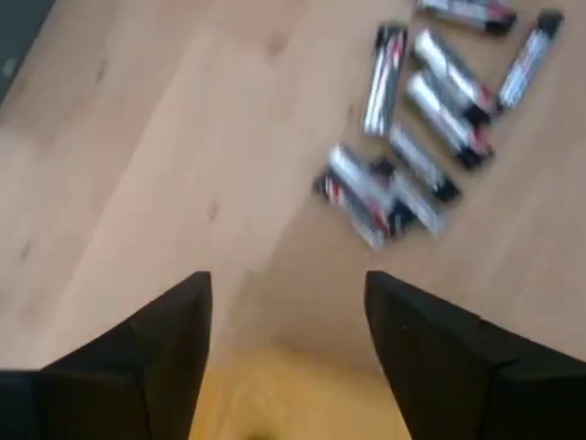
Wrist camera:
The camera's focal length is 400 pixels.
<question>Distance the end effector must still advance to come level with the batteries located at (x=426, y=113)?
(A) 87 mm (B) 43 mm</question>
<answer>A</answer>
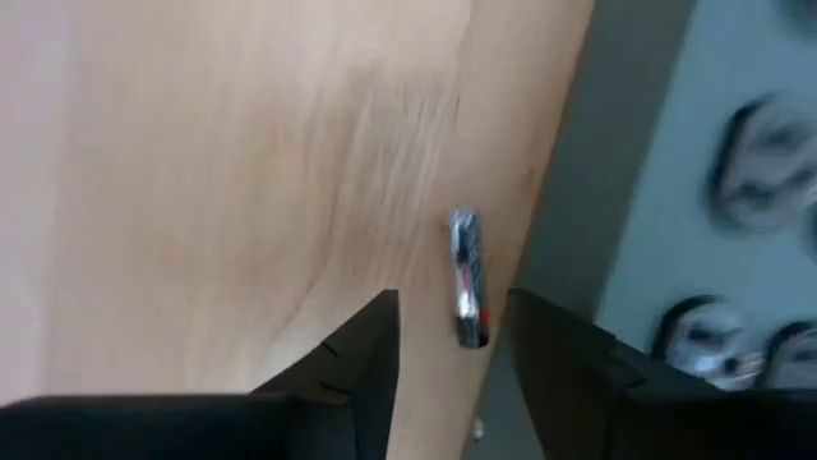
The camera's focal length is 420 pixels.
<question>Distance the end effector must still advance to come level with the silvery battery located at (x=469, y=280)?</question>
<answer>17 mm</answer>
